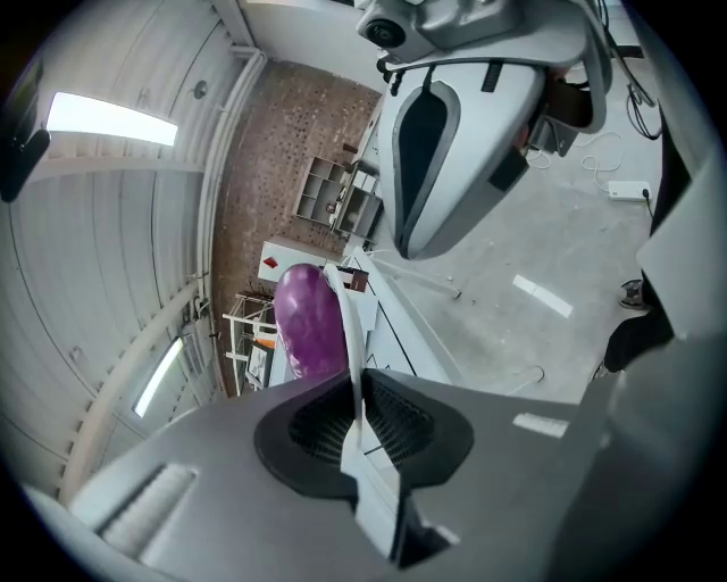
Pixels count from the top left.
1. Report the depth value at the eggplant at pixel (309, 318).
0.11 m
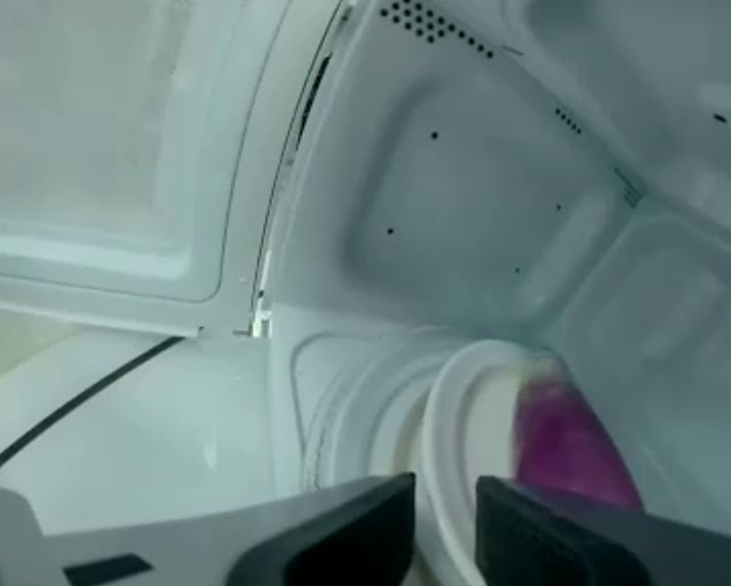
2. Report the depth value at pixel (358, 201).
0.16 m
